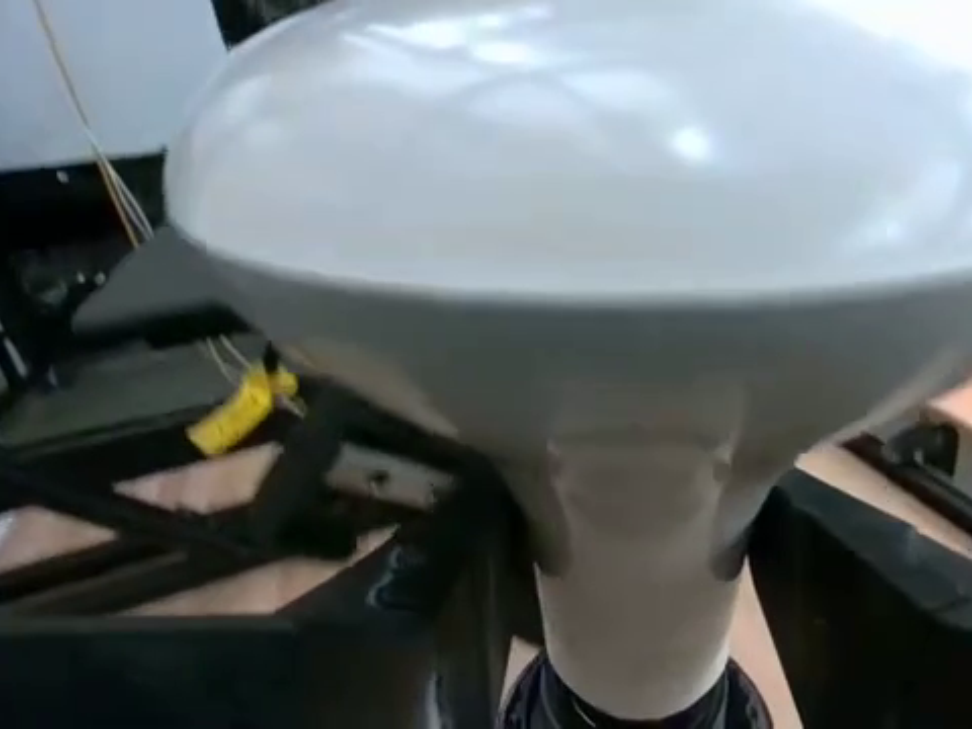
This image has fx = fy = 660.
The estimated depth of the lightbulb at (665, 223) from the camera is 0.054m.
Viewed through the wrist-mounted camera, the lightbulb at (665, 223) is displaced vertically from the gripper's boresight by 0.048m up.
